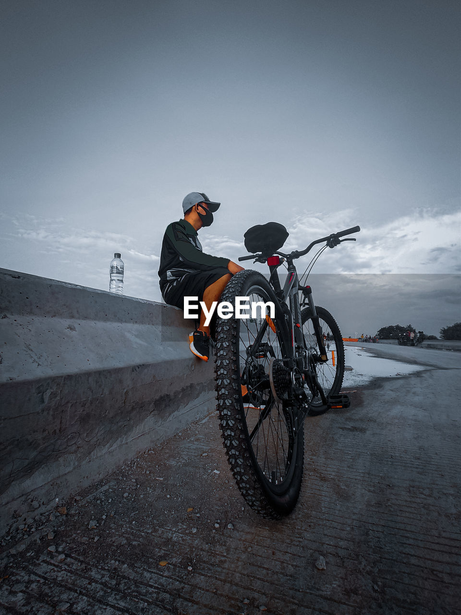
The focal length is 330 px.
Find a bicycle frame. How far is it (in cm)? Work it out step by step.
Location: (295, 316)
Edges: (295, 251), (301, 397)
Apparent size = sqrt((301 - 295)**2 + (397 - 251)**2) = 146 px
Real size ~ 54.6 cm
Depth = focal length * real size / apparent size = 330 * 54.6 / 146 = 123.4 cm
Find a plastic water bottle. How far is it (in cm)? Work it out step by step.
Location: (116, 274)
Edges: (116, 252), (116, 292)
Apparent size = 292 - 252 = 40 px
Real size ~ 25.4 cm
Depth = focal length * real size / apparent size = 330 * 25.4 / 40 = 209.6 cm
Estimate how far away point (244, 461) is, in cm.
65.8
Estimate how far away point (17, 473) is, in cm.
66.1
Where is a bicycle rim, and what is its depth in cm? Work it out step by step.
Location: (261, 399)
Edges: (250, 288), (278, 491)
Apparent size = sqrt((278 - 250)**2 + (491 - 288)**2) = 205 px
Real size ~ 60.6 cm
Depth = focal length * real size / apparent size = 330 * 60.6 / 205 = 97.6 cm
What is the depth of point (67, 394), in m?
0.738
